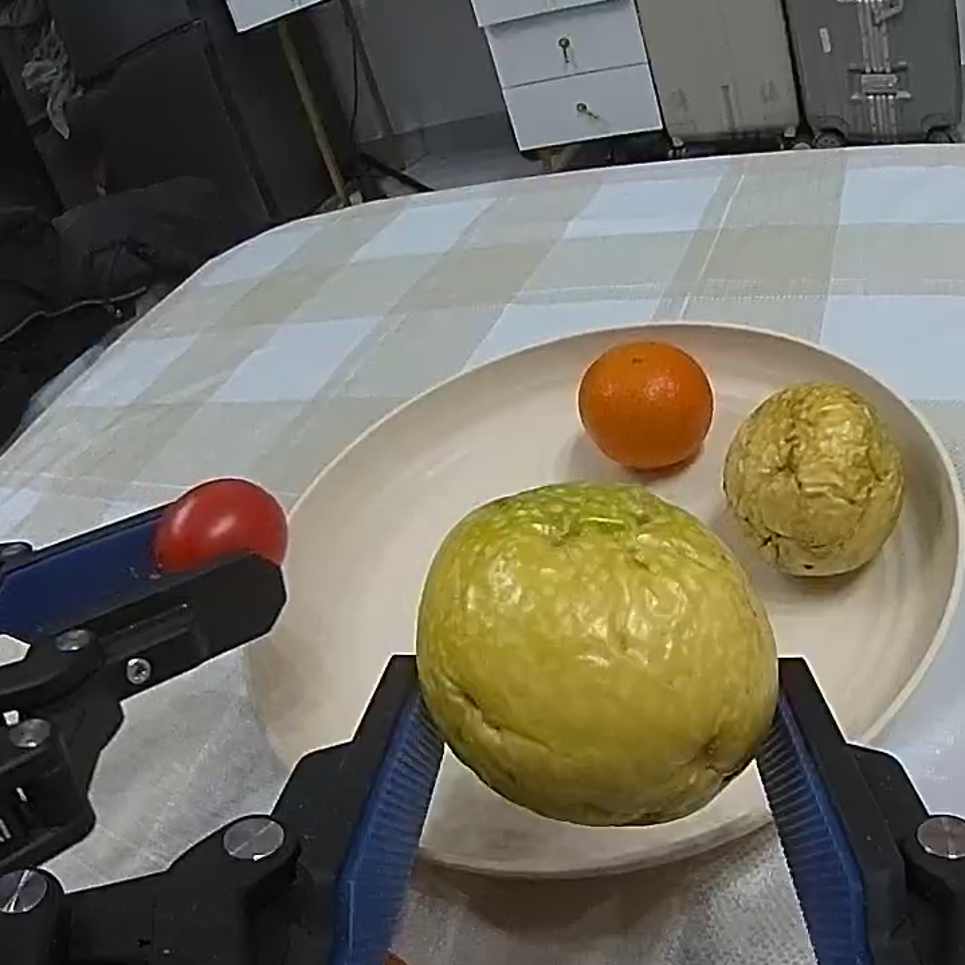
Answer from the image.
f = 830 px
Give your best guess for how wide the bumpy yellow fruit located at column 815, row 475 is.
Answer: 0.043 metres
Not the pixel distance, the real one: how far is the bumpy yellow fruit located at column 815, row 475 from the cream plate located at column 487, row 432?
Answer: 0.137 metres
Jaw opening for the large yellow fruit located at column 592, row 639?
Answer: 0.045 metres
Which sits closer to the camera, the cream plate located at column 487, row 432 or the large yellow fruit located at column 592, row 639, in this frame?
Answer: The large yellow fruit
